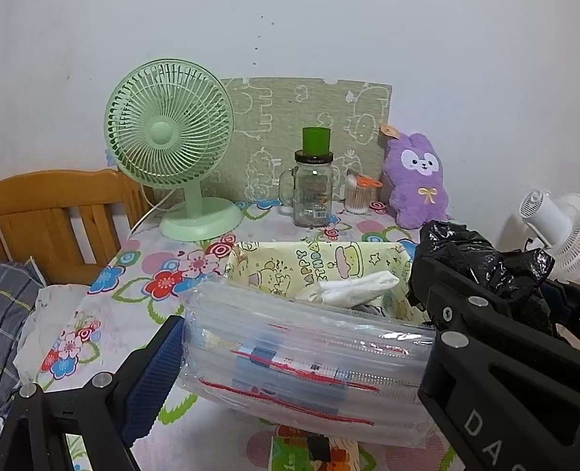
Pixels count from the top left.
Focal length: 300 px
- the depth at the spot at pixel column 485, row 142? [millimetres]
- Roughly 631 millimeters.
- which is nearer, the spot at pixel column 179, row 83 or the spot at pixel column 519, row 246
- The spot at pixel column 179, row 83.
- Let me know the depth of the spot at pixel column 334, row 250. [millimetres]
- Roughly 329 millimeters.
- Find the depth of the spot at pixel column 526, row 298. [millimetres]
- Roughly 82 millimeters.
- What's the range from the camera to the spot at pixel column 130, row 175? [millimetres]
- Roughly 444 millimeters.
